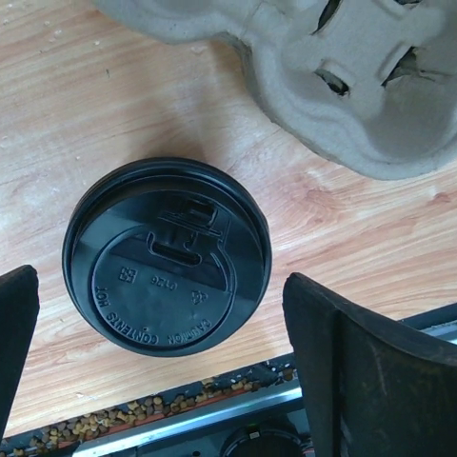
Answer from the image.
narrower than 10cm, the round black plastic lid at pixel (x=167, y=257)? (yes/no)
Yes
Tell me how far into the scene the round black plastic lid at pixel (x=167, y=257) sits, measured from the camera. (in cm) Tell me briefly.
I'd say 16.5cm.
